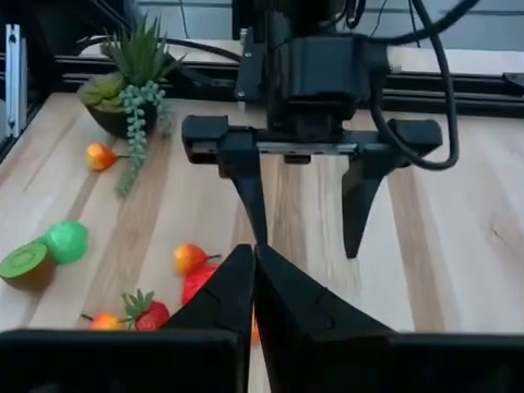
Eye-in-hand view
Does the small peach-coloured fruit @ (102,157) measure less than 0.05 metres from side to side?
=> Yes
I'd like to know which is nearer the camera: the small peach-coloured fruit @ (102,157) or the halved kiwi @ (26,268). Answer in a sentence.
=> The halved kiwi is in front.
